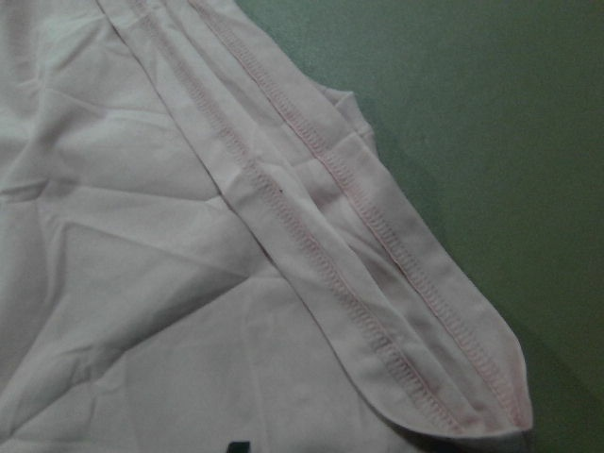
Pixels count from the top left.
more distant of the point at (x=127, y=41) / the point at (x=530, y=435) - The point at (x=127, y=41).
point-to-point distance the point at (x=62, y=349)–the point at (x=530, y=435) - 0.184 m.
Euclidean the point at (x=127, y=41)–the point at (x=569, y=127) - 0.212 m.
